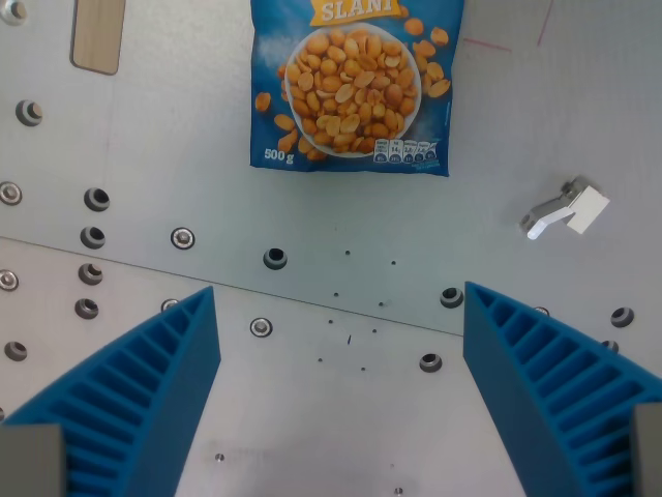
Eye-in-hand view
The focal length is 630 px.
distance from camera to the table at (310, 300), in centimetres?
Estimated at 42.0 centimetres.
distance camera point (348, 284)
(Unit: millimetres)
About 415 millimetres.
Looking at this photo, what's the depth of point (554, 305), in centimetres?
That's 42.2 centimetres.
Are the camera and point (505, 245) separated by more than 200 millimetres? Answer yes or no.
yes
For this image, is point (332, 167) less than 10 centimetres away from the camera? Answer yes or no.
no
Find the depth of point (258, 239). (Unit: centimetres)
Approximately 40.2 centimetres.
